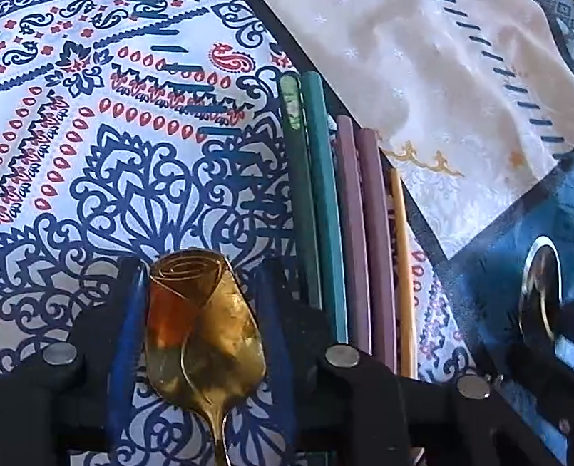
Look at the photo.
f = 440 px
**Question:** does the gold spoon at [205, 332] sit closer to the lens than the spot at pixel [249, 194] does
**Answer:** yes

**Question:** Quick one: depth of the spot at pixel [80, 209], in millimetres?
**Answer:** 128 millimetres

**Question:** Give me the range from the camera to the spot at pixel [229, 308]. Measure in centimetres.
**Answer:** 10.7 centimetres

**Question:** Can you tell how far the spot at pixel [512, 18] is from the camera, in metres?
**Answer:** 0.203 metres

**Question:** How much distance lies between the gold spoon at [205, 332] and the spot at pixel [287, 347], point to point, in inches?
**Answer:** 1.0 inches

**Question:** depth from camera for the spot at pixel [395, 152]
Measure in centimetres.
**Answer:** 15.6 centimetres

